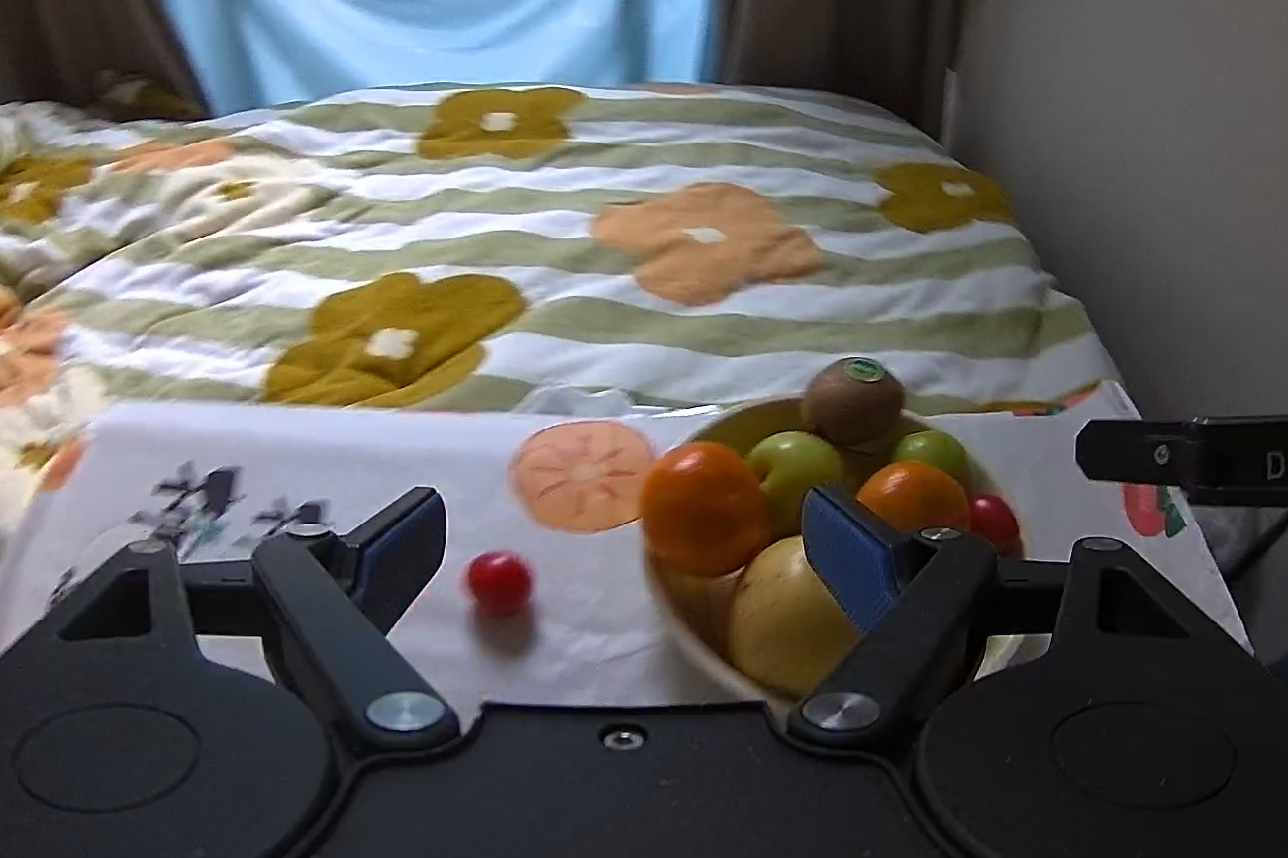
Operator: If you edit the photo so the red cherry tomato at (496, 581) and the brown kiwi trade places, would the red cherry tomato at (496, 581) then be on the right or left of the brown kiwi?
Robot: Right.
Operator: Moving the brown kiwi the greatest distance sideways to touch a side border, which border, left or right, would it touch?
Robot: Left.
